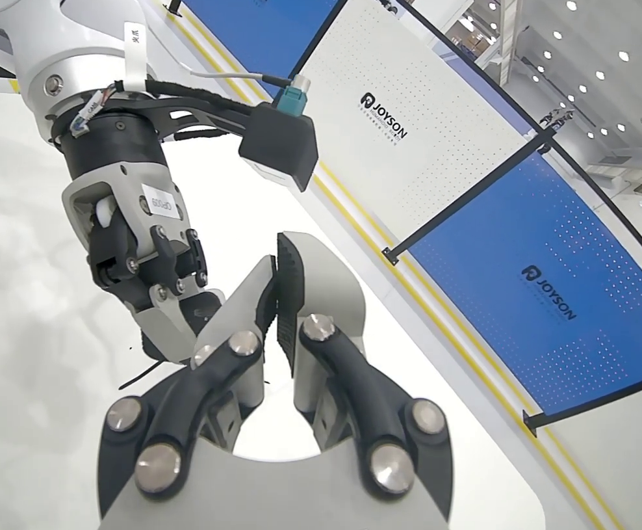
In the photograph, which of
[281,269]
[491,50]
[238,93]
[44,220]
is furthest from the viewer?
[491,50]

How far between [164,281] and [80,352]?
0.517 feet

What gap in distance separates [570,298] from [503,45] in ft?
16.687

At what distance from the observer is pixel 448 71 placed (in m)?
1.623

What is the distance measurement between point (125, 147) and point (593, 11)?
581.6cm

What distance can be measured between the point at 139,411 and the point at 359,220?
6.698 ft

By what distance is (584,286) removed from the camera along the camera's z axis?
184.7cm

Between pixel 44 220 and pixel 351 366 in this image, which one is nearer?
pixel 351 366

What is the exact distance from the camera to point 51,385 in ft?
0.737

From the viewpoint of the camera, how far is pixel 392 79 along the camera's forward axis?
172.0 centimetres

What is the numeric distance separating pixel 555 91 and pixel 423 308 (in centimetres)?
568.2

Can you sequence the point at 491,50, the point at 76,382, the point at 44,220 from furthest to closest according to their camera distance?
1. the point at 491,50
2. the point at 44,220
3. the point at 76,382

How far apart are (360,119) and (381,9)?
0.599m

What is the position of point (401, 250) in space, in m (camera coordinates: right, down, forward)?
(0.507, -0.078, 2.101)

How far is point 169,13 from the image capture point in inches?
79.87

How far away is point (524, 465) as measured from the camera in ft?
6.308

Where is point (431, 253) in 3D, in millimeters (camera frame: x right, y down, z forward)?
(707, -59, 2118)

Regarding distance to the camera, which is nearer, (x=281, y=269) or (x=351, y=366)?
(x=351, y=366)

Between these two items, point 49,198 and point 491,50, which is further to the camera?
point 491,50

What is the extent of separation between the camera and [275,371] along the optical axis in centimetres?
37.2

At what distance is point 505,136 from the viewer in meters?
1.643

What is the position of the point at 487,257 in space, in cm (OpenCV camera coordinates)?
(100.1, -3.4, 199.8)

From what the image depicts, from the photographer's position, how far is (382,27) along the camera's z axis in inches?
64.74
